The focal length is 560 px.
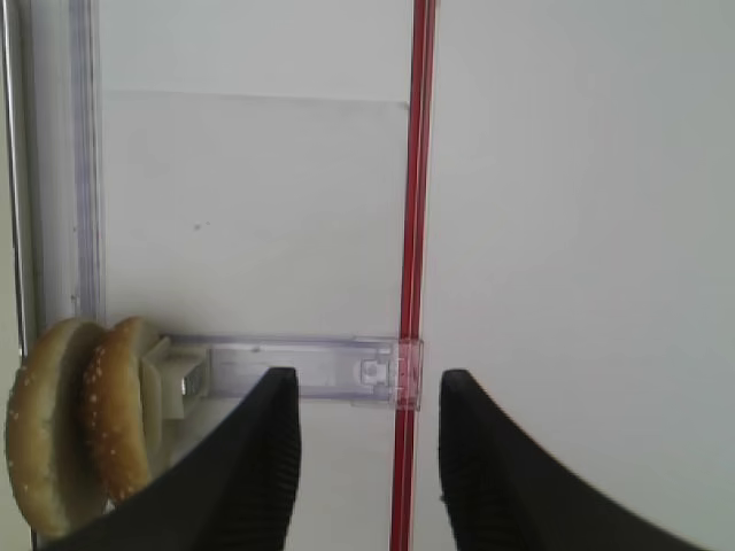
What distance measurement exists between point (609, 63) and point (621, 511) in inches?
10.25

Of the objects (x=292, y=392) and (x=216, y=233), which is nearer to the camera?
(x=292, y=392)

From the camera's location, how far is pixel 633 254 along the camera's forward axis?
293 mm

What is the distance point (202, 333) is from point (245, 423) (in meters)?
0.21

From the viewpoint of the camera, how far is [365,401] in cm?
30.0

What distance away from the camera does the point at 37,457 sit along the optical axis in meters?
0.20

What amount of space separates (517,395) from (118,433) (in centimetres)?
19.5

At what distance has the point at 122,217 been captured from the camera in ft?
0.93

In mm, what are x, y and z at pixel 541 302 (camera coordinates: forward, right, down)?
(295, 90, 23)

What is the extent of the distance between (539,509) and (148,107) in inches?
10.40

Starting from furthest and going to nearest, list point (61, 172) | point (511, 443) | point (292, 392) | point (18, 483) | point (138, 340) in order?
point (61, 172)
point (138, 340)
point (18, 483)
point (292, 392)
point (511, 443)

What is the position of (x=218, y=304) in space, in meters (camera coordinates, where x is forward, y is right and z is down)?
(0.290, -0.078, 0.024)

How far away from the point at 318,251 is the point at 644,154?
0.567 feet

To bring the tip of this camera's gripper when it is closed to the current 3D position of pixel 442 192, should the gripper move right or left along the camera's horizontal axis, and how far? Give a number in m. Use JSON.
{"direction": "right", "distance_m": 0.037}

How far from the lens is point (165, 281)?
28.7 centimetres

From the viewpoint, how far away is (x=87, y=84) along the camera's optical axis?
0.27 metres

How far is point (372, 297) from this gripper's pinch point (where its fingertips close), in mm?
170

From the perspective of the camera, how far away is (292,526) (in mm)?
308

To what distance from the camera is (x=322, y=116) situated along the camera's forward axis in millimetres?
278

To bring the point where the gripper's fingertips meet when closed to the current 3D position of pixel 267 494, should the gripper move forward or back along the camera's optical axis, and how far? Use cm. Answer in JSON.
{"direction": "back", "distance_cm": 3.2}

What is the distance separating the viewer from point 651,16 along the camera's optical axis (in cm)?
27.7

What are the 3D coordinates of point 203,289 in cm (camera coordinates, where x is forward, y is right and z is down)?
(28.8, -8.6, 1.6)

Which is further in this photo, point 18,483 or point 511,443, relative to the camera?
point 18,483

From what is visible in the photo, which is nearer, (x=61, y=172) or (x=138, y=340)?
(x=138, y=340)

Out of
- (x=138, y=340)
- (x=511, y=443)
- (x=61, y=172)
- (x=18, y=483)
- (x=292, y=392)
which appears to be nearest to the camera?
(x=511, y=443)

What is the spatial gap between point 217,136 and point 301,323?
0.10 m

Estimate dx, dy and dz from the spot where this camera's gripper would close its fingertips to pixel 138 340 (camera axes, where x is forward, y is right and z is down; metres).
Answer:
(0.111, -0.096, 0.009)
